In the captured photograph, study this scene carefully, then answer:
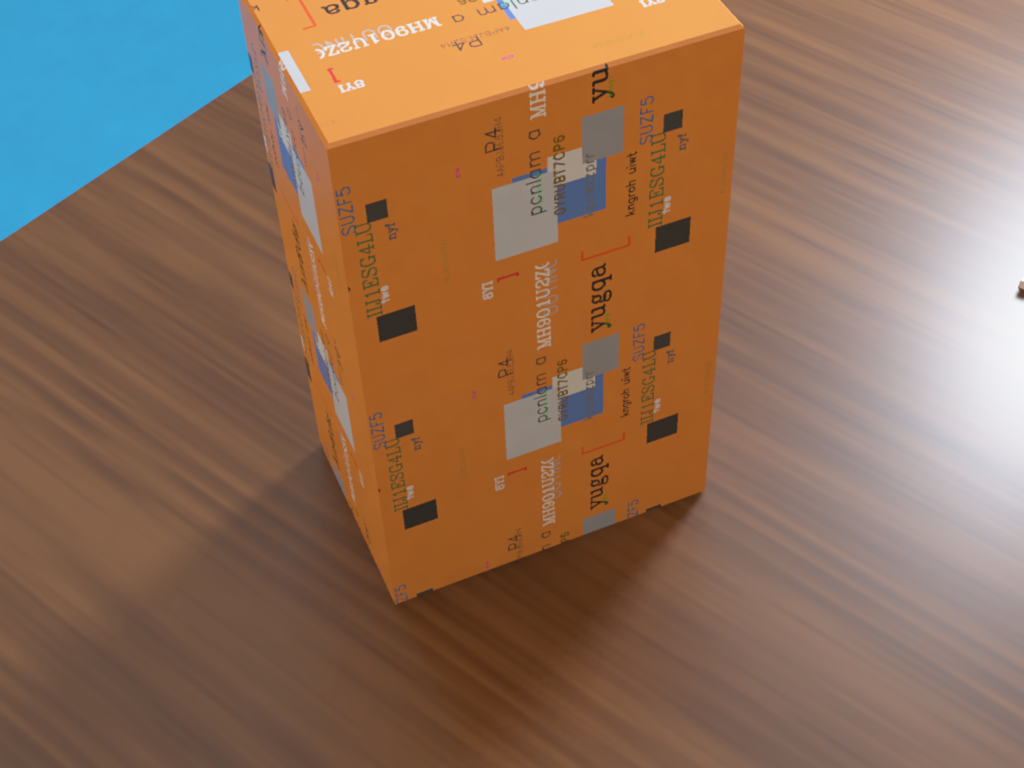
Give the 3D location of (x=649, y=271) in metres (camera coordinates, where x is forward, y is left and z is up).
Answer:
(0.383, -0.033, 0.027)

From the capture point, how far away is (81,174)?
1.85 metres

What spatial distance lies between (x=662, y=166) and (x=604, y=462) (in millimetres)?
98

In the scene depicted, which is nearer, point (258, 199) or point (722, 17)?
point (722, 17)

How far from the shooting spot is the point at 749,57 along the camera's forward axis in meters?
0.60

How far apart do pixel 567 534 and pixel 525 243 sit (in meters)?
0.11

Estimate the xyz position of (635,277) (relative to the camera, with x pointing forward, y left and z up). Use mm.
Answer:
(382, -29, 25)

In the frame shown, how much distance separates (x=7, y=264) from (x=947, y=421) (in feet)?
1.00

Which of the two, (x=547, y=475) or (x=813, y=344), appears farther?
(x=813, y=344)

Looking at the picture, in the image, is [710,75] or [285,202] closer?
[710,75]

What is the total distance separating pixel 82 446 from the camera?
477mm

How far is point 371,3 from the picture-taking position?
0.35 metres

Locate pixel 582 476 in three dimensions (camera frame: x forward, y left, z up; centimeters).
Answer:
(42.8, -1.9, -2.5)

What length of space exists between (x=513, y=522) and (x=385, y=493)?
0.148ft

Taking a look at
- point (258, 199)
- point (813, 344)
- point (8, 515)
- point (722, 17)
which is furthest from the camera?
point (258, 199)

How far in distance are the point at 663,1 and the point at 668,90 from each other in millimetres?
20

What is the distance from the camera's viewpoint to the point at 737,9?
617mm

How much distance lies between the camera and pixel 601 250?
37.1 cm

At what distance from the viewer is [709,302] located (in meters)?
0.40

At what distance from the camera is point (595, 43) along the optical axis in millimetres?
338

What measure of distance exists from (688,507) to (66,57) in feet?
5.67

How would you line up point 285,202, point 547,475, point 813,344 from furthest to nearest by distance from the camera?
point 813,344
point 547,475
point 285,202

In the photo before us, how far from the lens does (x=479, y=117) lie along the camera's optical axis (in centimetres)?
32.9
